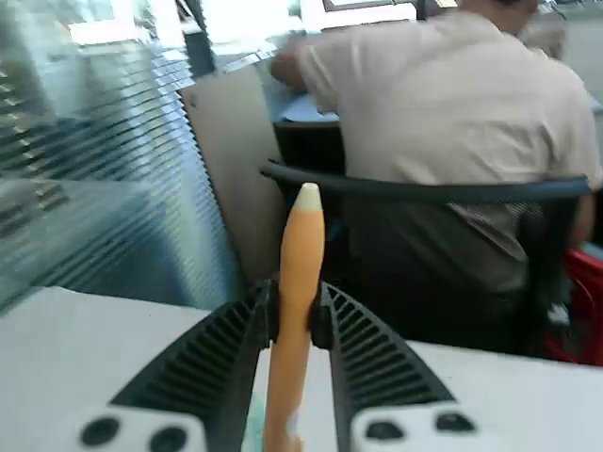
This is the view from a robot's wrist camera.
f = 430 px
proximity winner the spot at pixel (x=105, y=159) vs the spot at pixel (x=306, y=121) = The spot at pixel (x=105, y=159)
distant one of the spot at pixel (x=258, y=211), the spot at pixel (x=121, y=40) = The spot at pixel (x=258, y=211)
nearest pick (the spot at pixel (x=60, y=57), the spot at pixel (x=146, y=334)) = The spot at pixel (x=146, y=334)
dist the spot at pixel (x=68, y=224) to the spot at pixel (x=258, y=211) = 21.9 inches
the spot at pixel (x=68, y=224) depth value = 32.6 inches
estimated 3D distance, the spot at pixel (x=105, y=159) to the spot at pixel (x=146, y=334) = 17.1 inches
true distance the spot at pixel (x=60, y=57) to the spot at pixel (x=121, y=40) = 6.1 inches
